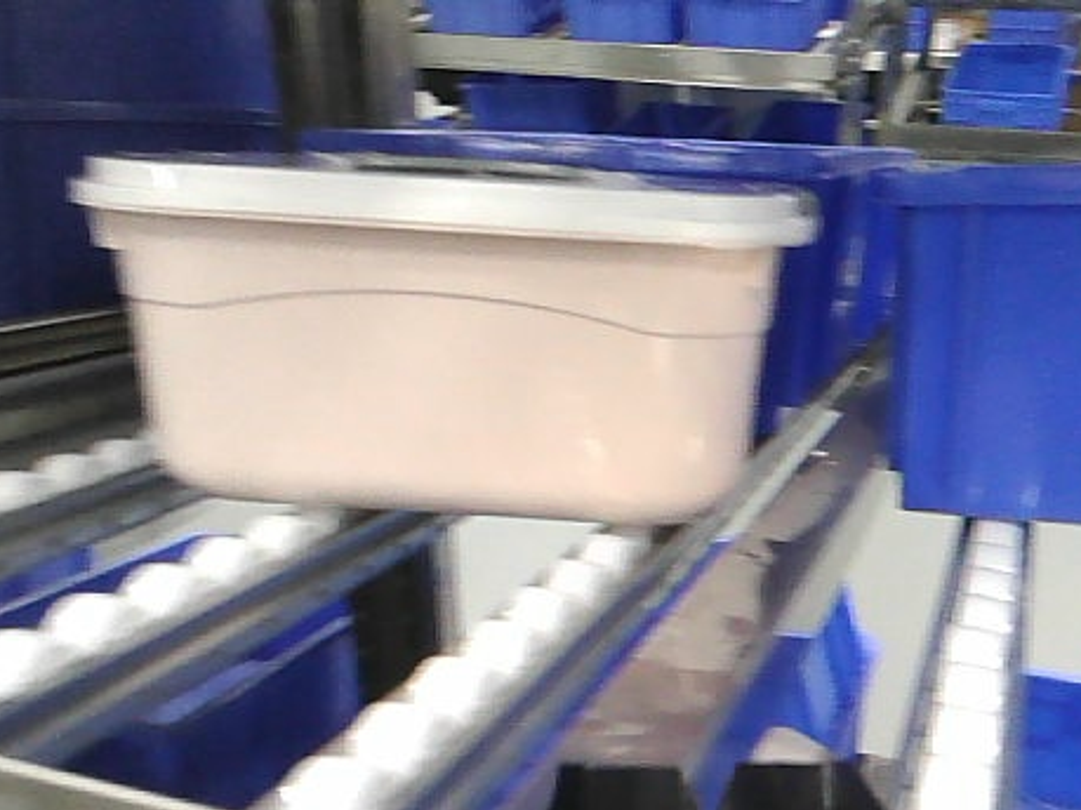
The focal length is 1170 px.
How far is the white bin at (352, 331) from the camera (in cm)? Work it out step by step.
Real size: about 27.4 cm
Opposite edges: (132, 318), (759, 355)
Apparent size = sqrt((759 - 132)^2 + (355 - 318)^2) = 628 px
Distance = focal length * real size / apparent size = 1170 * 27.4 / 628 = 51.0 cm
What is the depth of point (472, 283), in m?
0.487
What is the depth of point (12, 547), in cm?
55.4
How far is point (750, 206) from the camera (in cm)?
47.5
